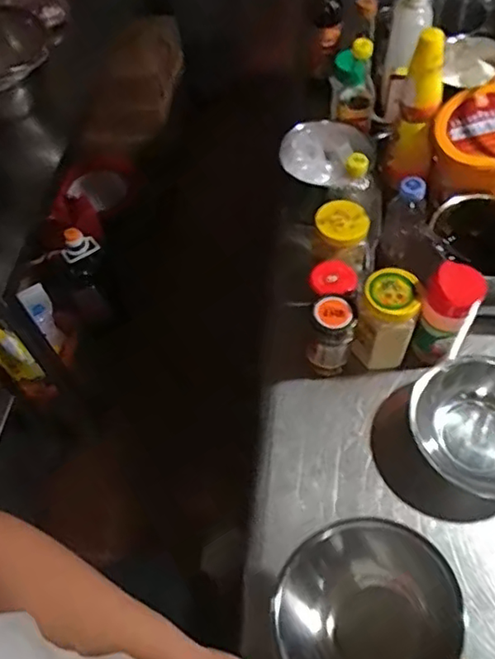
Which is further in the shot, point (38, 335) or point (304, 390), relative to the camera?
point (38, 335)

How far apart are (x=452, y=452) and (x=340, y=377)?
0.604 ft

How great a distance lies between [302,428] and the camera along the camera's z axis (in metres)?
0.801

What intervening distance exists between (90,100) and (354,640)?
1279 millimetres

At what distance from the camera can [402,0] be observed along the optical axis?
1006 mm

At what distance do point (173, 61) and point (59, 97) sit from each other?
896mm

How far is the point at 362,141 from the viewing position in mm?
1019

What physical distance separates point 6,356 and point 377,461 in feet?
3.708

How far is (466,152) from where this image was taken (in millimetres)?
878

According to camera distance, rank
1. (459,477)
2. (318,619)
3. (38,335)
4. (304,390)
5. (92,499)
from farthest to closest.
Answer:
(38,335), (92,499), (304,390), (459,477), (318,619)

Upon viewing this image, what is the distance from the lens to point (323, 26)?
1.111 metres

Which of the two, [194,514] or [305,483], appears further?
[194,514]

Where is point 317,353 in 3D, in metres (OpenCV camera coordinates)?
(0.099, 0.034, 0.806)

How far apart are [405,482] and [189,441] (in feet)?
2.263

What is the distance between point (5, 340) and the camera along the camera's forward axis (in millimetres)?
1506

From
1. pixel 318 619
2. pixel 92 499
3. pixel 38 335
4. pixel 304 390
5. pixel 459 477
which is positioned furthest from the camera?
pixel 38 335

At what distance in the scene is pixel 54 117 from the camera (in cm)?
132.2

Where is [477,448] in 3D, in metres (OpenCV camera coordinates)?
(0.307, 0.160, 0.775)

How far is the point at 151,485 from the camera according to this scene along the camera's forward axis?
1.332m

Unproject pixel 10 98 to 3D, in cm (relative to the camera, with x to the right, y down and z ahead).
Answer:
(-52.6, -51.2, 122.9)

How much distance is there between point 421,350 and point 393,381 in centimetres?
6.0

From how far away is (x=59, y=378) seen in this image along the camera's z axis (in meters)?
1.572

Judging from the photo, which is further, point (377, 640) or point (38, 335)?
point (38, 335)
